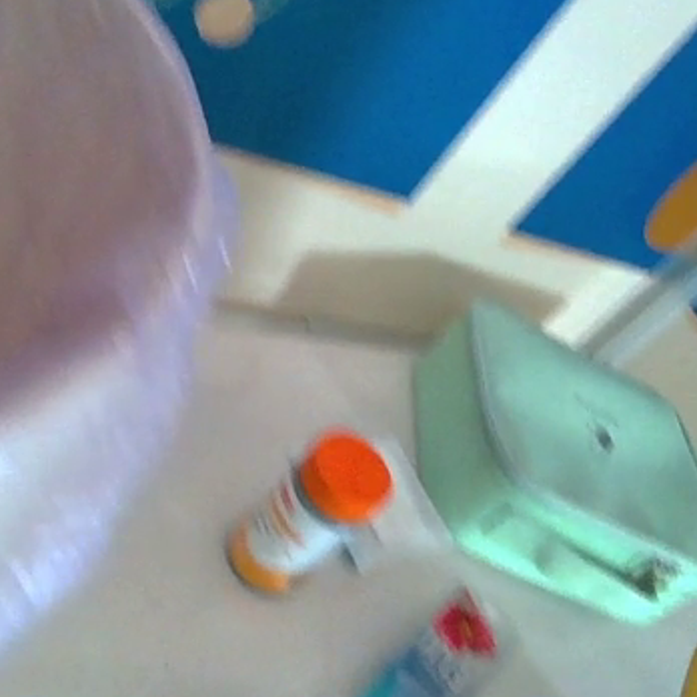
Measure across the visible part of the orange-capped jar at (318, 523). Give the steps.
Actual span ≈ 5.0 cm
Edges: (278, 485), (342, 546)
Span in the image = √((342 − 278)² + (546 − 485)²) = 88 px
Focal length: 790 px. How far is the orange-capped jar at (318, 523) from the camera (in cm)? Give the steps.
Distance = focal length × actual span / span in the image = 790 × 5.0 / 88 = 44.9 cm
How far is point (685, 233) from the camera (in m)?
0.83
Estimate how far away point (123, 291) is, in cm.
14.7
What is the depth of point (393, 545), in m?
0.57
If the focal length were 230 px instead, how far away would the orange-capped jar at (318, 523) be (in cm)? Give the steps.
Distance = focal length × actual span / span in the image = 230 × 5.0 / 88 = 13.1 cm
